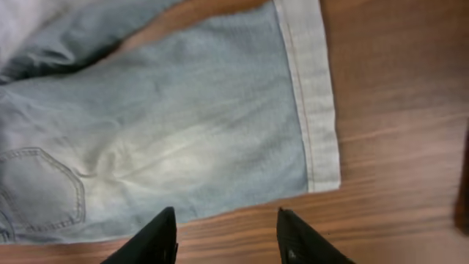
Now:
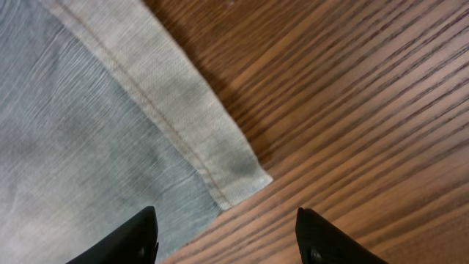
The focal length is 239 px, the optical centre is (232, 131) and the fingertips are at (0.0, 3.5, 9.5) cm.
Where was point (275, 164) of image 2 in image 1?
[346, 179]
